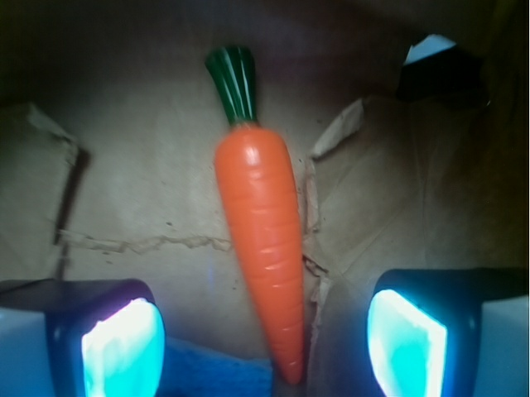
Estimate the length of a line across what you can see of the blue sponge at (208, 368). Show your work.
Physical span ≈ 3.5 cm
Edge pixels: (163, 368), (271, 368)
Apparent span = 271 − 163 = 108 px
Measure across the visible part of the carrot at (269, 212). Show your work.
Physical span ≈ 2.6 cm
Edge pixels: (227, 222), (298, 207)
Apparent span = √((298 − 227)² + (222 − 207)²) = 73 px
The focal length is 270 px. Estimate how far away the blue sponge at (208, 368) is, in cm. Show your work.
Distance from the camera = focal length × physical span ÷ apparent span = 270 × 3.5 ÷ 108 = 8.8 cm
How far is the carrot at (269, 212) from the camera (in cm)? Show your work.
Distance from the camera = focal length × physical span ÷ apparent span = 270 × 2.6 ÷ 73 = 9.6 cm
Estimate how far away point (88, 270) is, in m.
0.107
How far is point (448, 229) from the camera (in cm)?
10.9
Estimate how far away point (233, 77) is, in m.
0.104
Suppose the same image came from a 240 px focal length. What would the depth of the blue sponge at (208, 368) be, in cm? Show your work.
Distance from the camera = focal length × physical span ÷ apparent span = 240 × 3.5 ÷ 108 = 7.8 cm
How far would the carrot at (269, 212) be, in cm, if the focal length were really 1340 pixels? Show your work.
Distance from the camera = focal length × physical span ÷ apparent span = 1340 × 2.6 ÷ 73 = 47.7 cm
